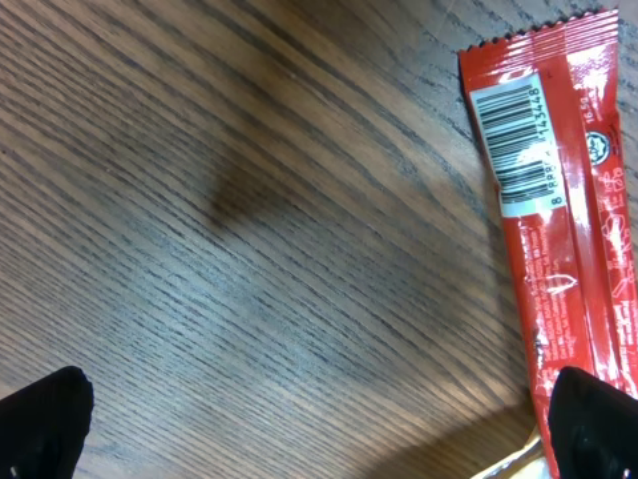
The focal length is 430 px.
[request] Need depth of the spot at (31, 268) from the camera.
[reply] 13.6 cm
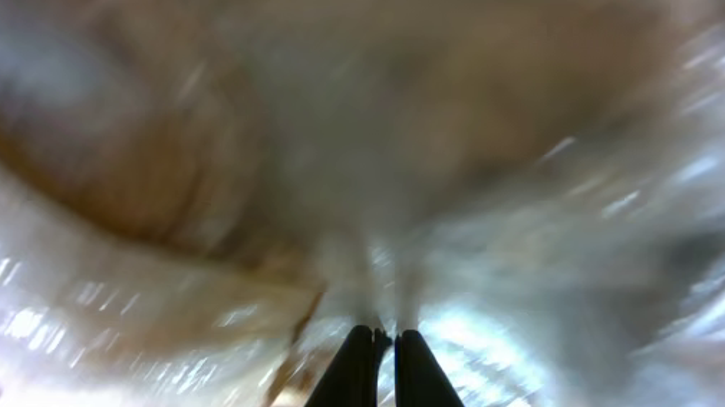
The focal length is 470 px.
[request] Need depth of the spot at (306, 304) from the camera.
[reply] 10.3 cm
